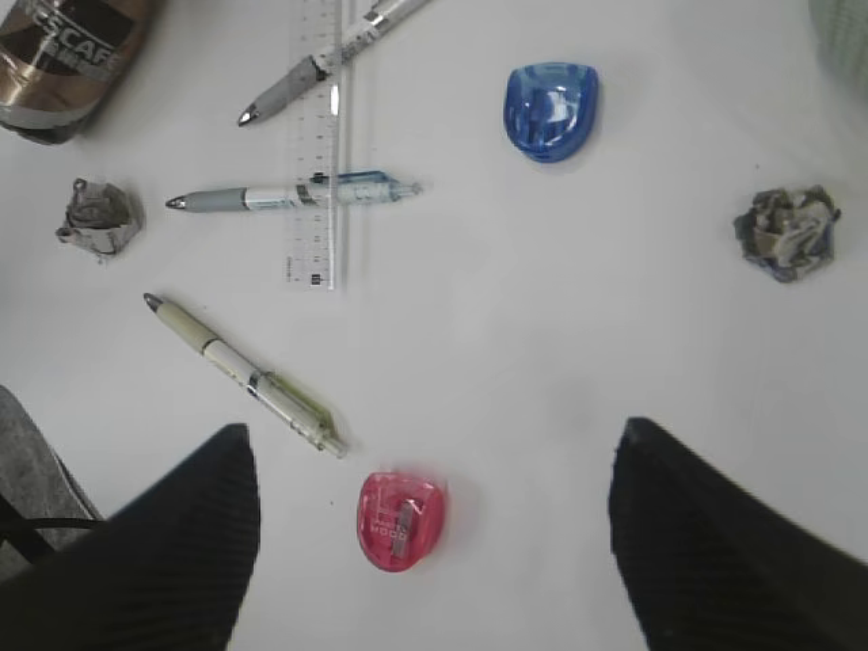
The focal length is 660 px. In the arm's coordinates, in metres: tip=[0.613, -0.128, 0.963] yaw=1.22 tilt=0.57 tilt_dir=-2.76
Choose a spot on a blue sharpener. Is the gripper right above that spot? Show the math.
Blue sharpener: at (549, 109)
Spot straight below the gripper: (583, 354)
Error right in the picture ~ -0.012 m
Error up in the picture ~ 0.103 m
Picture right, in the arm's axes = (cos(yaw), sin(yaw)) = (cos(1.22), sin(1.22)) = (0.344, 0.939)
Picture up, in the arm's axes = (-sin(yaw), cos(yaw)) = (-0.939, 0.344)
Move = error right * picture right + error up * picture up = -0.012 * (0.344, 0.939) + 0.103 * (-0.939, 0.344) = (-0.101, 0.024) m
Goal = tip + move = (0.613, -0.128) + (-0.101, 0.024) = (0.512, -0.104) m
Distance to move = sqrt((-0.101)**2 + 0.024**2) = 0.104 m
Lined up (within 0.02 m)? 0.104 >= 0.02, so no
